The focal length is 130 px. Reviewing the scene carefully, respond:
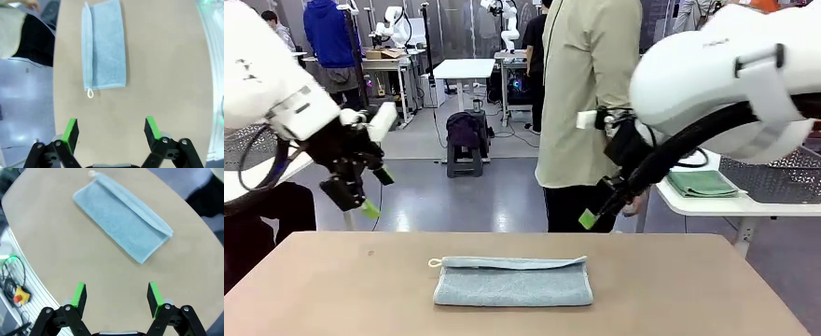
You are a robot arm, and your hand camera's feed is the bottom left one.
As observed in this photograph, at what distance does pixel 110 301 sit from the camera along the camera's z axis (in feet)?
1.295

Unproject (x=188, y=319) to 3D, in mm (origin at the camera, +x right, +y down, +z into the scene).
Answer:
(57, 49, 74)

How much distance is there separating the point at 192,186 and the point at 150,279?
1580 mm

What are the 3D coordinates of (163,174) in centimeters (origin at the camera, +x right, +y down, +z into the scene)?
(65.3, -100.8, 129.2)

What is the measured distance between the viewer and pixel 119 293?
393 mm

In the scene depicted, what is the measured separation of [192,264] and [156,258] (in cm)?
13.5

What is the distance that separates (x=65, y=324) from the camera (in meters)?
0.091

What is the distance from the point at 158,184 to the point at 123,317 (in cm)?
48.9

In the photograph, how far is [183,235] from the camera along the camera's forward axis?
0.380m

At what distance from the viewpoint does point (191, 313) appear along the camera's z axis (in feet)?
0.261

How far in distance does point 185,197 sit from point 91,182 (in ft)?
4.348

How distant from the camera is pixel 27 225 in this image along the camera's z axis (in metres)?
0.454

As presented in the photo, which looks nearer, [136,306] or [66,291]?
[136,306]

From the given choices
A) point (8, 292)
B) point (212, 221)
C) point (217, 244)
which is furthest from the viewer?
point (212, 221)

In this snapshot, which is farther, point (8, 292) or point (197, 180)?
point (197, 180)

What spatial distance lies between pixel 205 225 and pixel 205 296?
0.848 feet

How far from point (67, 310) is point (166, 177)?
172.4cm

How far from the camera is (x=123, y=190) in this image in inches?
15.98

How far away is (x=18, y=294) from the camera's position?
523 mm

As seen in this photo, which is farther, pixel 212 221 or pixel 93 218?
pixel 212 221

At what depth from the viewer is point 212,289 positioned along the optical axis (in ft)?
1.152

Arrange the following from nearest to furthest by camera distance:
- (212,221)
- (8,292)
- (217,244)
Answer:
(217,244) < (8,292) < (212,221)

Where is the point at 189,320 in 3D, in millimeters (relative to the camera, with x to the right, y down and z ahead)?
(57, 49, 73)
